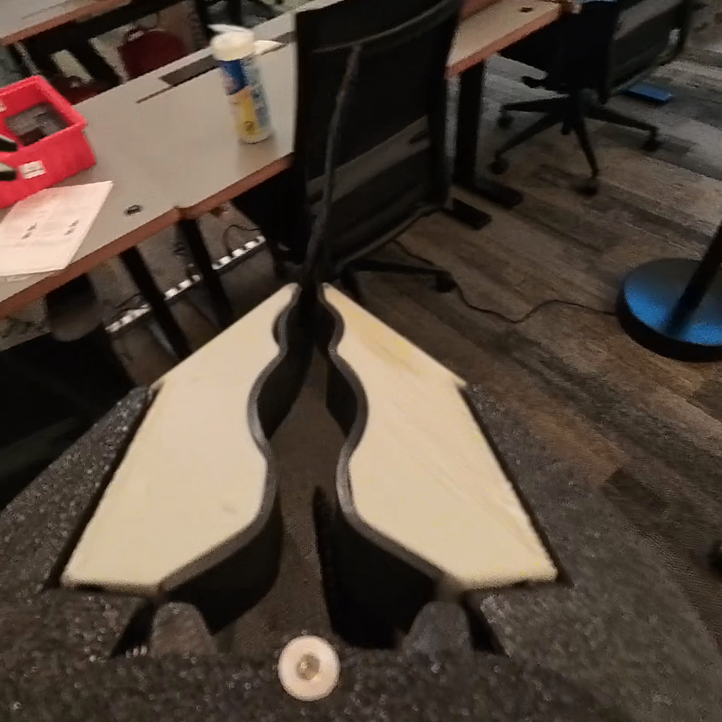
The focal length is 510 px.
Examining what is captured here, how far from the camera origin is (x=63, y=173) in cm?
110.4

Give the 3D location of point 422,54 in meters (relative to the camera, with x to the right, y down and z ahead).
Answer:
(0.128, -0.686, 1.129)

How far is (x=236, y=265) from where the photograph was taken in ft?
6.75

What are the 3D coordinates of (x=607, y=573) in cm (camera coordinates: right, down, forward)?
(3.0, 2.6, 6.9)

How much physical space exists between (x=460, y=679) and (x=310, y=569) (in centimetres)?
135.7

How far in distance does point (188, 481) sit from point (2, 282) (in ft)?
3.51

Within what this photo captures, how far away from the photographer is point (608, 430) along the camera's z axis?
1494 mm

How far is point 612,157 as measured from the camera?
2.28 meters

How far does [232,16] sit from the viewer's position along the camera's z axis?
2930 millimetres

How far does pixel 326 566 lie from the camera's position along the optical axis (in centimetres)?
130.8

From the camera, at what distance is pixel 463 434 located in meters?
0.09

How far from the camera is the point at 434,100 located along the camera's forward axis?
51.28 inches

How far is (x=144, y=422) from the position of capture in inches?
3.31

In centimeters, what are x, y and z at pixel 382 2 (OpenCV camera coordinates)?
(3.3, -67.9, 94.7)

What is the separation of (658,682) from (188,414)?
2.81 inches
